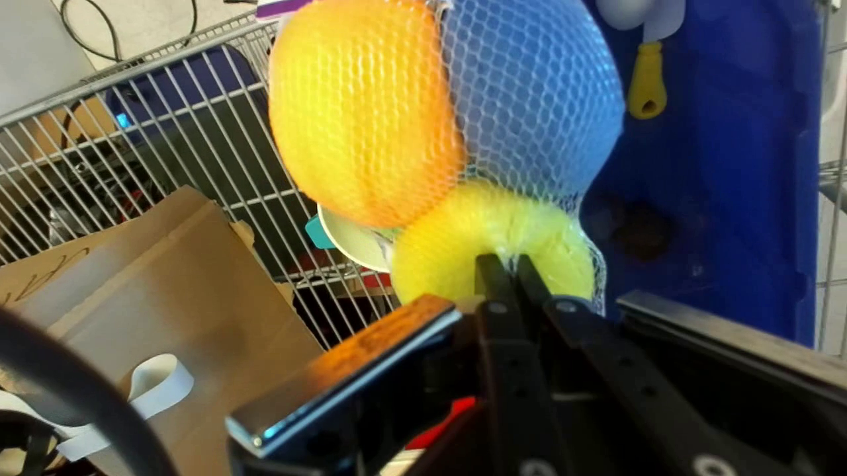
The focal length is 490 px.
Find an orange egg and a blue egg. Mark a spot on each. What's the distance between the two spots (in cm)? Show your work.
Orange egg: at (362, 119), depth ≈ 15.4 cm
Blue egg: at (536, 93), depth ≈ 14.9 cm
Gap in the image plane ≈ 5.4 cm
Depth gap = 15.4 − 14.9 = 0.5 cm
Distance = √(gap in the image plane² + depth gap²) = √(5.4² + 0.5²) = 5.4 cm
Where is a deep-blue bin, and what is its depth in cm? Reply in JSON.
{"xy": [707, 179], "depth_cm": 37.0}
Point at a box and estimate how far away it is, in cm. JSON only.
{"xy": [154, 288], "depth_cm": 43.4}
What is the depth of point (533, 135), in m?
0.154
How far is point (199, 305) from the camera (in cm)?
46.6
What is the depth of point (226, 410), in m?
0.475
